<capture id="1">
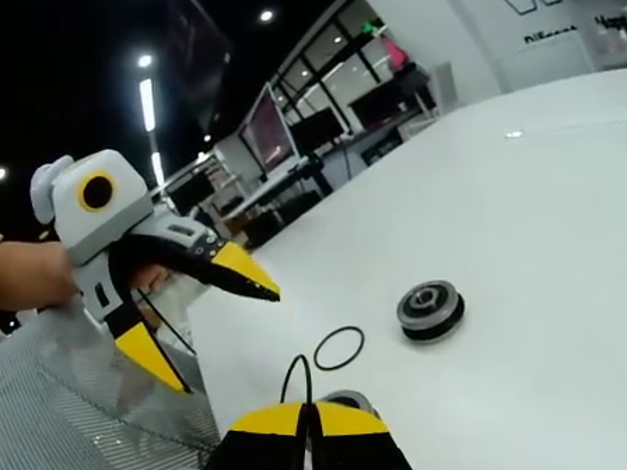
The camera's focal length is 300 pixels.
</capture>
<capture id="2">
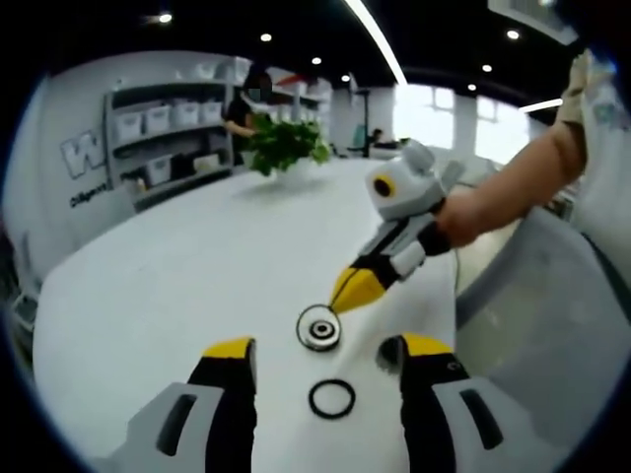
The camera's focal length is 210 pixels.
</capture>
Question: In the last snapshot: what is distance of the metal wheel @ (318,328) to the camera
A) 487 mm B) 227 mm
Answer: B

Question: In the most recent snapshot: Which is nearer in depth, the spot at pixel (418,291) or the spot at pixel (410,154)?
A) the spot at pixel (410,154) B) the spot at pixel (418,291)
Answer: A

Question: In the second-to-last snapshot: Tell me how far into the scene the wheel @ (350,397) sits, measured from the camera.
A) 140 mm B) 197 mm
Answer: A

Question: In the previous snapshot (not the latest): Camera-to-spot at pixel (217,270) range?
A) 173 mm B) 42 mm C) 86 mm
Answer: A

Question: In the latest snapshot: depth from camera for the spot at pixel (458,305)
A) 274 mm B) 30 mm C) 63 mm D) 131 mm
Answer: A

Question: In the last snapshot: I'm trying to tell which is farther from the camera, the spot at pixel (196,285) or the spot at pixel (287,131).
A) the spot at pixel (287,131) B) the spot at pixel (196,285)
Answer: A

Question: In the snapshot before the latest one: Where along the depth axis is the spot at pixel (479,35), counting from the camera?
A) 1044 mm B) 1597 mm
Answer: B

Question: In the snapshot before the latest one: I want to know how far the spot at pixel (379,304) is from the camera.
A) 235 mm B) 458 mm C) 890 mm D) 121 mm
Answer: A

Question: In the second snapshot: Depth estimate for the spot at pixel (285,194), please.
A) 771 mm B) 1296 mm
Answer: A

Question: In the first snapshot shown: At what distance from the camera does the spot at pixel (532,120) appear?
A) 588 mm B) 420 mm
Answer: B

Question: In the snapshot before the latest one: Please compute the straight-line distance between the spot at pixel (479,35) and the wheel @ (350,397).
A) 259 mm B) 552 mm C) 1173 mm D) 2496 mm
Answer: D

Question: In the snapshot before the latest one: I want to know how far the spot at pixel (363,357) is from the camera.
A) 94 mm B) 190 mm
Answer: B

